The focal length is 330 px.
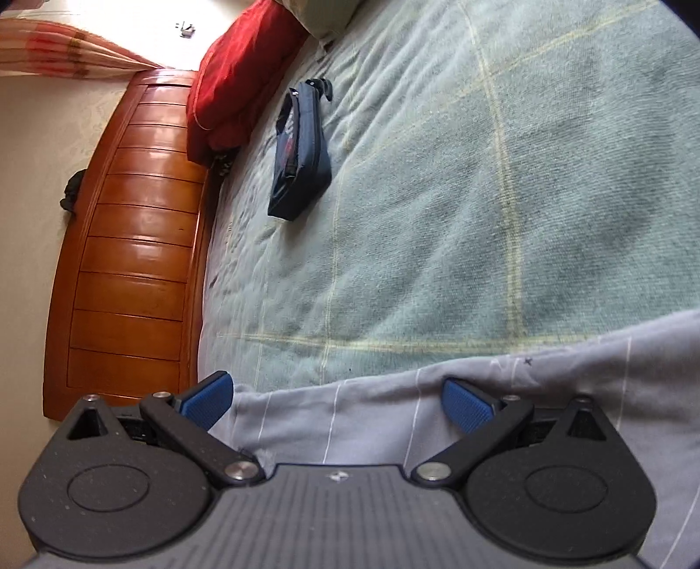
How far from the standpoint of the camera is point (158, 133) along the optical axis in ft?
3.233

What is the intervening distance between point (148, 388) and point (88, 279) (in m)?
0.403

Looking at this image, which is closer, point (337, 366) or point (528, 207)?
point (528, 207)

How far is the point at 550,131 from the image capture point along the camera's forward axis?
0.111 meters

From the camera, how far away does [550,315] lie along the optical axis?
0.110 metres

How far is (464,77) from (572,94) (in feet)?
0.269

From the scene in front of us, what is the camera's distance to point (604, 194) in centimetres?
9.0

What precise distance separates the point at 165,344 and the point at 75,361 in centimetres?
32.5

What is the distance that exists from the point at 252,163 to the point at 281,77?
0.691ft

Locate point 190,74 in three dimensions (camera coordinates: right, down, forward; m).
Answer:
(-0.656, -1.000, 1.073)

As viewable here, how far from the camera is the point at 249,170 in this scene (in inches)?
26.48

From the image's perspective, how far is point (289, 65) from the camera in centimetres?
55.5

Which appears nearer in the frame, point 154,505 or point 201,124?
point 154,505

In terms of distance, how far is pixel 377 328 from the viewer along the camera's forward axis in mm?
204

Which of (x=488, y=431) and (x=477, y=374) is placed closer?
(x=488, y=431)

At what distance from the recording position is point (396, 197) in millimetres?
207

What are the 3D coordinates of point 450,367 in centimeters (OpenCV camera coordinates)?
(5.0, 3.0, 14.0)
